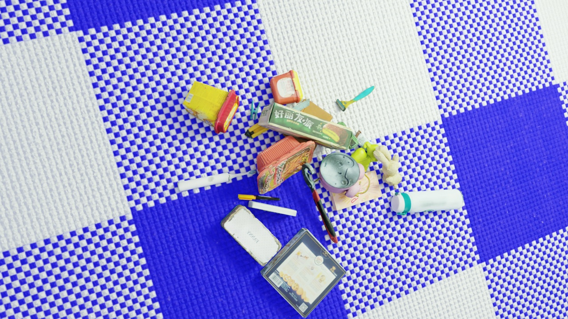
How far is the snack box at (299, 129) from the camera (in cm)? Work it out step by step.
Edges: (261, 113), (350, 142)
True size ≈ 25.9 cm
Size in pixels = √((350 - 261)² + (142 - 113)²) = 94 px
Focal length ≈ 410 px
Depth = focal length · true size / size in pixels = 410 · 25.9 / 94 = 113.0 cm
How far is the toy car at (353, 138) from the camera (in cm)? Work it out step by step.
Edges: (342, 121), (354, 148)
True size ≈ 8.8 cm
Size in pixels = √((354 - 342)² + (148 - 121)²) = 30 px
Depth = focal length · true size / size in pixels = 410 · 8.8 / 30 = 120.3 cm
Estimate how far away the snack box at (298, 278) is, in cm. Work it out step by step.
Edges: (280, 249), (326, 294)
True size ≈ 18.8 cm
Size in pixels = √((326 - 280)² + (294 - 249)²) = 64 px
Depth = focal length · true size / size in pixels = 410 · 18.8 / 64 = 120.4 cm
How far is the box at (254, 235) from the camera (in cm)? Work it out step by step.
Edges: (230, 212), (274, 256)
True size ≈ 17.4 cm
Size in pixels = √((274 - 230)² + (256 - 212)²) = 62 px
Depth = focal length · true size / size in pixels = 410 · 17.4 / 62 = 115.1 cm
